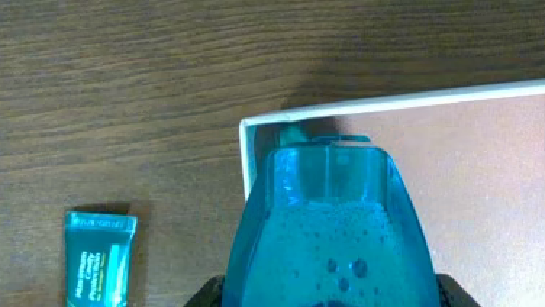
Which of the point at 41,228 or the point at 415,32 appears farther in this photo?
the point at 41,228

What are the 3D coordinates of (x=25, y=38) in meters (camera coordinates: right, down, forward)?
(-0.112, -0.053, 0.228)

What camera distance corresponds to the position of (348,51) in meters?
0.210

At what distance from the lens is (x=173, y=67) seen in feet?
0.725

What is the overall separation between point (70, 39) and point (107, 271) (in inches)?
4.18

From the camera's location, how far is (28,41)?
228 millimetres

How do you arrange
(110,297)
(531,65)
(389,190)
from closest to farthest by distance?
(389,190), (531,65), (110,297)

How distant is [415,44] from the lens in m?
0.205

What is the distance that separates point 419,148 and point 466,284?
0.069 metres

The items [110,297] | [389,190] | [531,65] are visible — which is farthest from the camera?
[110,297]

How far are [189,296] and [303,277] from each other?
169mm

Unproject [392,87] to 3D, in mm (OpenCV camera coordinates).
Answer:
(55, -30, 209)

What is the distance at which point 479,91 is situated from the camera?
4.78 inches

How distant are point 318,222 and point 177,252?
0.534ft

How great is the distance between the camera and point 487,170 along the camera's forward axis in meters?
0.209

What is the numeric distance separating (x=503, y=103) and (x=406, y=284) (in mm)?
160

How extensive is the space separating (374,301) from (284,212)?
2.1cm

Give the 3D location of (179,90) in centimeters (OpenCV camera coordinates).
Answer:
(-4.2, -2.9, 22.2)

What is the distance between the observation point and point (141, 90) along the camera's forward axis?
224 millimetres

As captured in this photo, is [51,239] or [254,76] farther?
[51,239]

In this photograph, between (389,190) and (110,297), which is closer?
(389,190)

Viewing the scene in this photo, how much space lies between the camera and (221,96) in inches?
8.64

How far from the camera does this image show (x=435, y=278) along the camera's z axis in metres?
0.088
